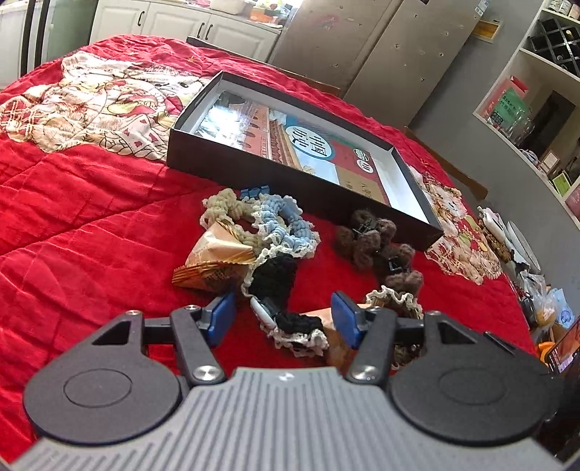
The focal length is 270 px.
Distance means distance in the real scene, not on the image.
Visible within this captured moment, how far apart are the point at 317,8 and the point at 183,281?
1.429 meters

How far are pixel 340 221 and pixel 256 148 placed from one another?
0.415 feet

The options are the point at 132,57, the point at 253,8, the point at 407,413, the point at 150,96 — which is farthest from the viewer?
the point at 253,8

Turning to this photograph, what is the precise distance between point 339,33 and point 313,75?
278 millimetres

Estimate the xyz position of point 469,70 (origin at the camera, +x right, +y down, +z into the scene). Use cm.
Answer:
(106.4, -93.0, 109.8)

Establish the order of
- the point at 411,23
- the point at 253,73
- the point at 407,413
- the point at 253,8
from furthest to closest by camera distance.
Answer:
the point at 253,8 > the point at 411,23 > the point at 253,73 > the point at 407,413

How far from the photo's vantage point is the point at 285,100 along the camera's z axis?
382mm

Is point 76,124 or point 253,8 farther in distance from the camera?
point 253,8

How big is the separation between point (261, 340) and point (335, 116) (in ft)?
1.192

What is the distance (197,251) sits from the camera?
6.13 inches

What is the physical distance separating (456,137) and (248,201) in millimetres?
1429

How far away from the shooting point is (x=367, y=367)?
6.1cm

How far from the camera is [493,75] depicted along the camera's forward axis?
3.078ft

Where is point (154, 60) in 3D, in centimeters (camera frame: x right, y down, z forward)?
(-24.5, -31.4, 38.2)

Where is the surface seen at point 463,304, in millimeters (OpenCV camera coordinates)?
(229, 96, 286)

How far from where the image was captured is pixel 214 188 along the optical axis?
234 mm

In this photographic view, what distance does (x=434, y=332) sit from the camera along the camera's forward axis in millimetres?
76

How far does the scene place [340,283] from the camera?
0.224 m

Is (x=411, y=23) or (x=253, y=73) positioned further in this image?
(x=411, y=23)

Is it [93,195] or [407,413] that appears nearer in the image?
[407,413]

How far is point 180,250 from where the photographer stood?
0.589ft

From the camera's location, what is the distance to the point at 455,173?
883 millimetres

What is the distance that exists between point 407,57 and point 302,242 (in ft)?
4.973
